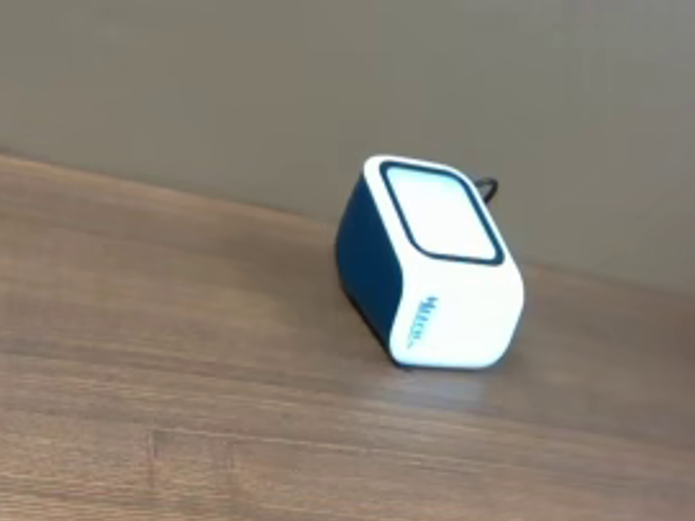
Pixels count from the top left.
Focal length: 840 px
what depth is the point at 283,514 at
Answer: 36.0 centimetres.
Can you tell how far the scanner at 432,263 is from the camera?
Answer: 49.6 centimetres.
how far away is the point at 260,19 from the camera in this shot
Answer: 57.7 centimetres.
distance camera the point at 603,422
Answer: 53.6 centimetres.
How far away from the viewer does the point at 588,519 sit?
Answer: 43.9 centimetres.
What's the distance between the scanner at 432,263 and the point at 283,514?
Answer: 19.0 centimetres.
